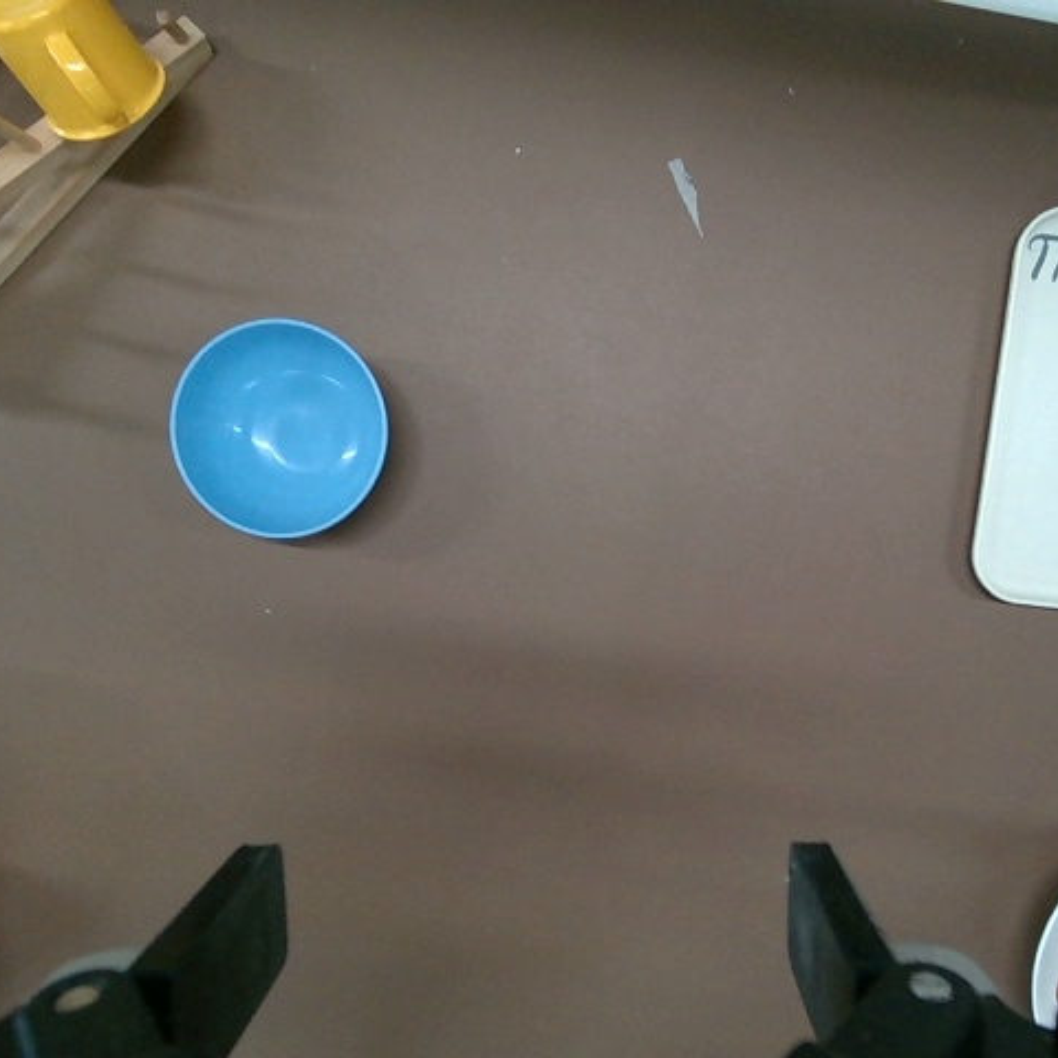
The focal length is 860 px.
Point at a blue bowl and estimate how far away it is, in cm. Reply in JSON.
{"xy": [281, 424], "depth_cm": 55.7}
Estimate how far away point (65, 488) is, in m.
0.574
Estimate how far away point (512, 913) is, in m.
0.589
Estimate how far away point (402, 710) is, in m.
0.582
